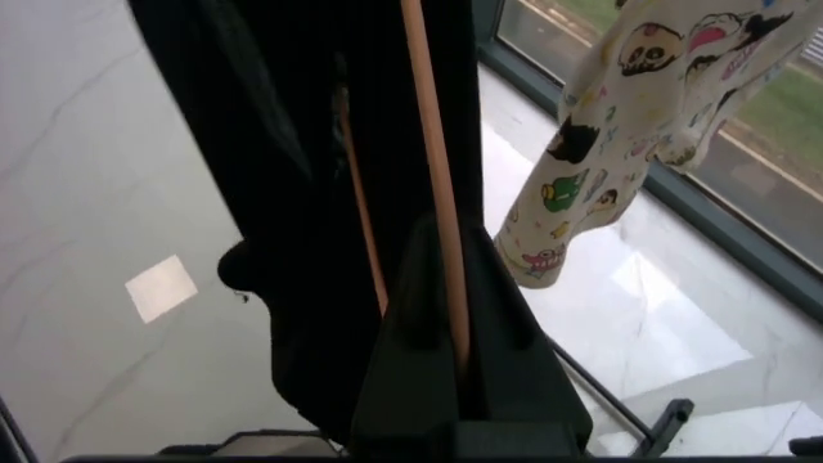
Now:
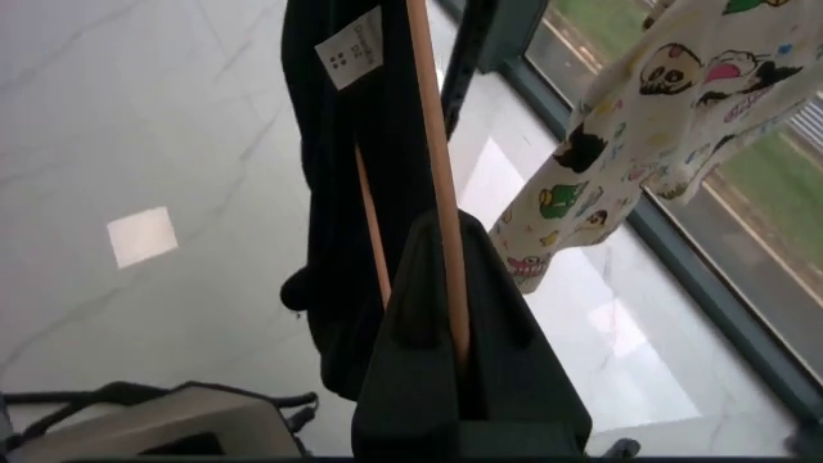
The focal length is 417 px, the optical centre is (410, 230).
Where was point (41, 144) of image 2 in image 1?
[48, 221]
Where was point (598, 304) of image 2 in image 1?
[620, 262]
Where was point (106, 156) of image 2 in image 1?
[111, 219]
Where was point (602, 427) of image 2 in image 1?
[649, 389]
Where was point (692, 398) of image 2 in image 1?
[734, 337]
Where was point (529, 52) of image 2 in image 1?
[500, 31]
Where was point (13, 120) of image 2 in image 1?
[17, 203]
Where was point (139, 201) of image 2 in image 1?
[151, 256]
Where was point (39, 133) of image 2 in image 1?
[43, 210]
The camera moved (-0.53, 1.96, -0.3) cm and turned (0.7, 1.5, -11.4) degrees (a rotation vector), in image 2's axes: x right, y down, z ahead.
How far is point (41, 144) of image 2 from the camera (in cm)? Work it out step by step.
Same point in image 1: (48, 221)
Lens distortion: too large to triangulate
Depth by eye ~ 106.1 cm
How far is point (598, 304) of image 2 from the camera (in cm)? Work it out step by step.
Same point in image 1: (620, 262)
Lens distortion: small
Corrected for the turn = (620, 262) rotated by (-0.7, -1.5, 11.4) degrees = (596, 306)
Parallax in x = 596 - 598 = -2 px, too small to triangulate
Depth by eye ~ 120.4 cm
